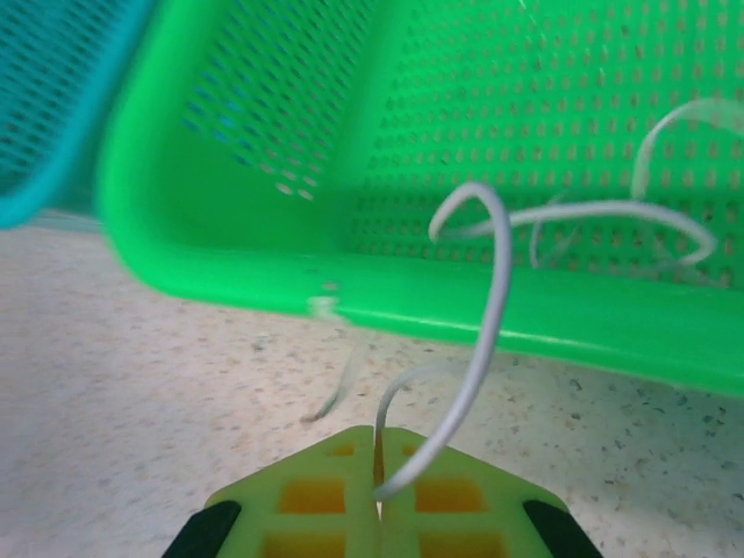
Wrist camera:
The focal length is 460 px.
Prompt: Give me the side offset to the green basket located at column 234, row 267, measured from the fingertips. I need it in cm.
Response: Close to 3.6 cm to the left.

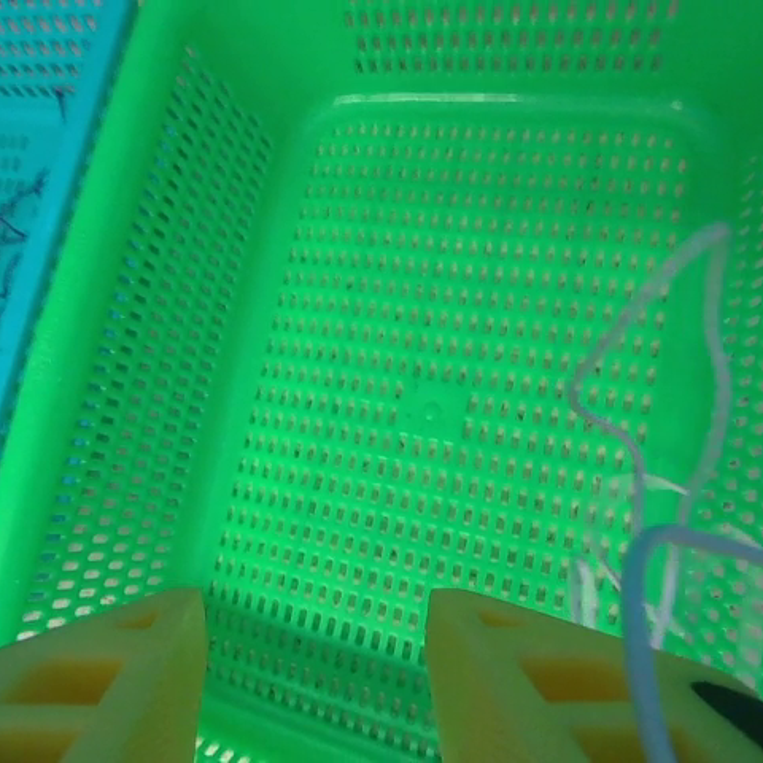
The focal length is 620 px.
Prompt: Give me the side offset to the green basket located at column 272, row 318, measured from the fingertips. I need it in cm.
Response: Close to 1.9 cm to the left.

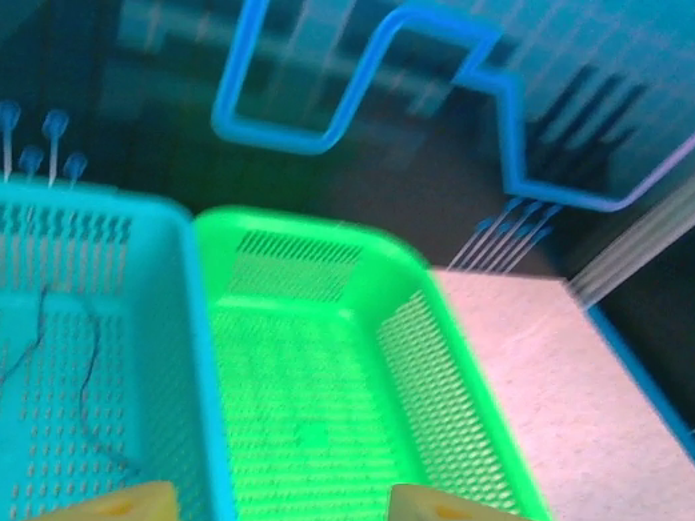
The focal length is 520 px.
Prompt: Give me the side offset to the teal basket located at column 188, row 400, measured from the fingertips. I need it in cm.
Response: Close to 6.3 cm to the left.

